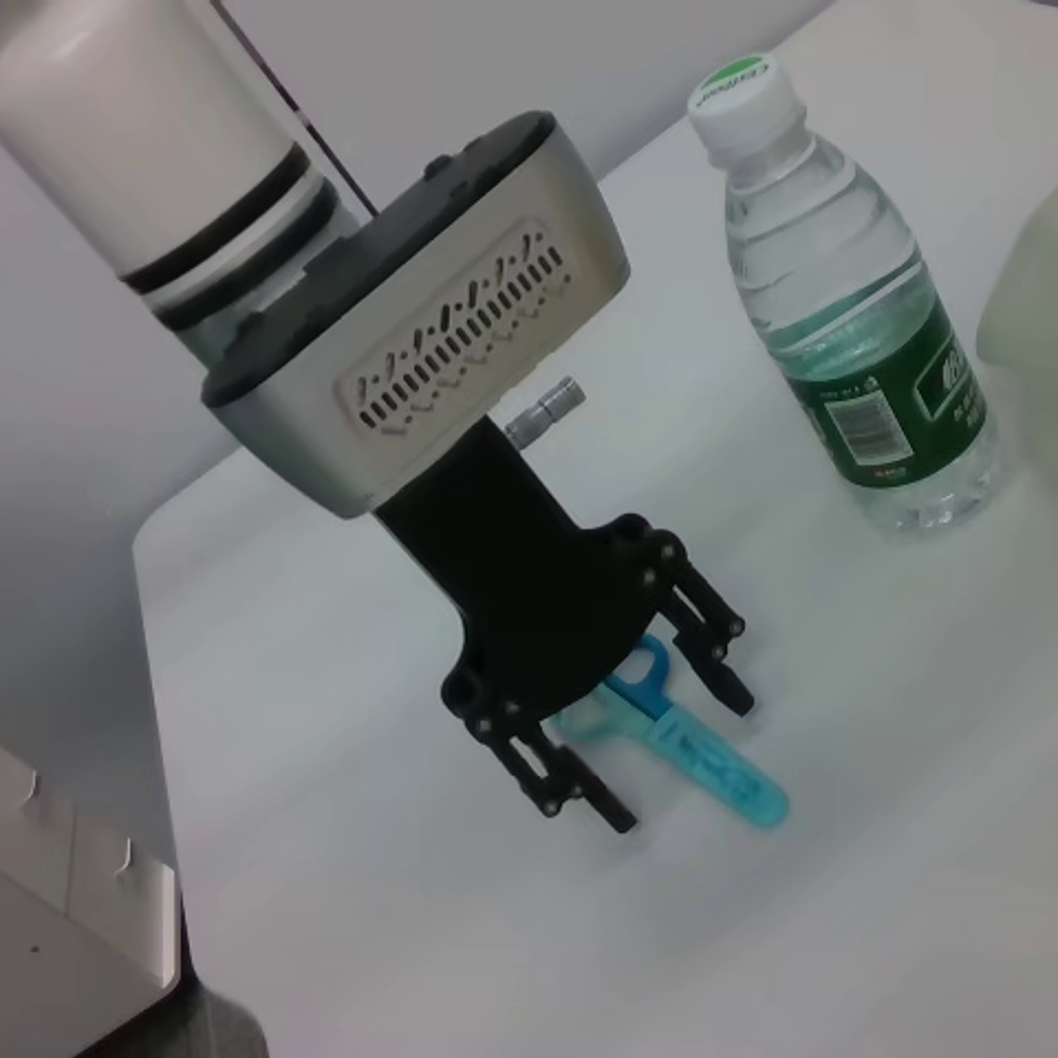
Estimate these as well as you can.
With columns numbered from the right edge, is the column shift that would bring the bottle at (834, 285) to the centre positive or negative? positive
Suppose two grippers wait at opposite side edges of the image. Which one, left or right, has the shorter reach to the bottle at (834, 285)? right
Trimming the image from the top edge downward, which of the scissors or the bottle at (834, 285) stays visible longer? the scissors
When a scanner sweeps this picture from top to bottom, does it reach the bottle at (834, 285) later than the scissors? no
